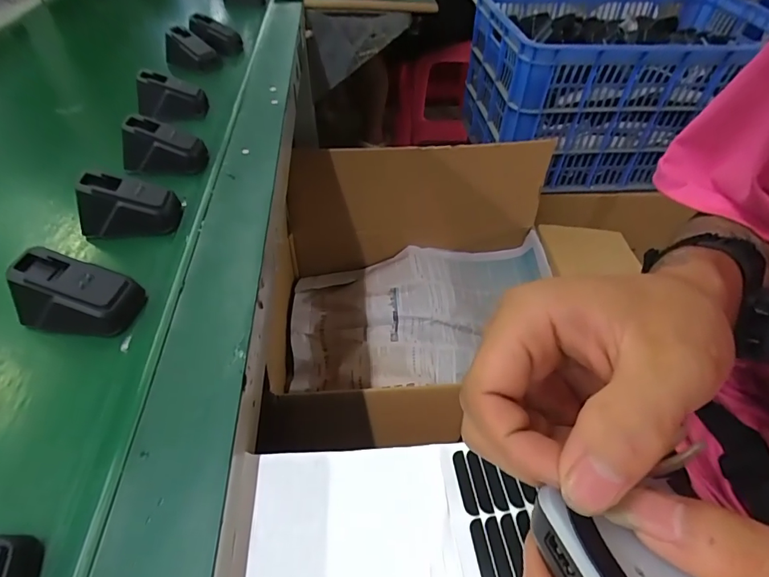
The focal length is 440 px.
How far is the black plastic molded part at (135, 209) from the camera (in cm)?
34.6
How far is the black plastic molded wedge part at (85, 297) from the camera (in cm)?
27.9
